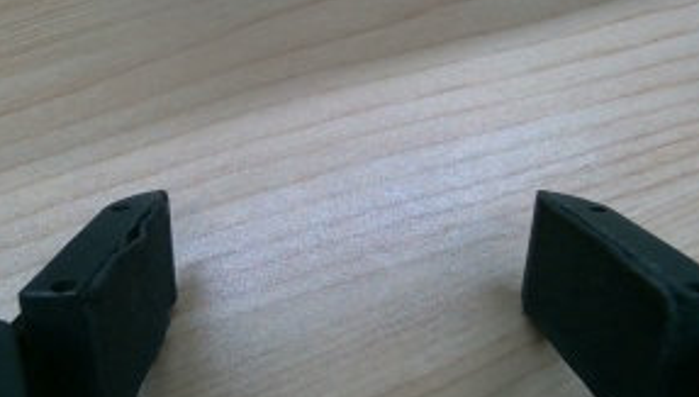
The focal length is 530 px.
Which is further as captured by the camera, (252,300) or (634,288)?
(252,300)

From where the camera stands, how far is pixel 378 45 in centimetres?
14.0

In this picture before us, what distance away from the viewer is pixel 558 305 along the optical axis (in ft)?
0.285

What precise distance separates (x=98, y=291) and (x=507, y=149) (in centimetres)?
9.6

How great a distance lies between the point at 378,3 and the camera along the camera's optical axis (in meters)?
0.148

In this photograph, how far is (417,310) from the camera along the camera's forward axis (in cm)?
10.6

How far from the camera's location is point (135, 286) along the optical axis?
7.3cm

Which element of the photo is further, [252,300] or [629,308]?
[252,300]

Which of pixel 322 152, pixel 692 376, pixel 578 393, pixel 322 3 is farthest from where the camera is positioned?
pixel 322 3

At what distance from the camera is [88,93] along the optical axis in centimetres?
12.5

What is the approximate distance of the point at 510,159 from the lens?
12.5 centimetres

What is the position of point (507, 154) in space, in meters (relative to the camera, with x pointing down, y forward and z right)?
(-0.010, 0.126, 0.036)

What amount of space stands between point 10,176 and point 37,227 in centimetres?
1.6

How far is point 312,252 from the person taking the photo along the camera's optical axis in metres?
0.110

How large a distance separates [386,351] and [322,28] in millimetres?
86

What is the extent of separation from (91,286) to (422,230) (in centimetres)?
7.1

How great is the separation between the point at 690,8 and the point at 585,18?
30mm

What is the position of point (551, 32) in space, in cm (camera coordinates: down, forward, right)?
(-4.4, 14.7, 5.4)

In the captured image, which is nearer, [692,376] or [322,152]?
[692,376]

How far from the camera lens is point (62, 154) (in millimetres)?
116

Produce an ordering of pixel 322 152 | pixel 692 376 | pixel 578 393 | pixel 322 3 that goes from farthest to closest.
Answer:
1. pixel 322 3
2. pixel 322 152
3. pixel 578 393
4. pixel 692 376

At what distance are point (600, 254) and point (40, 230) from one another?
0.105m

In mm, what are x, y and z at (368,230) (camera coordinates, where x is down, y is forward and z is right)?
(7, 113, 4)
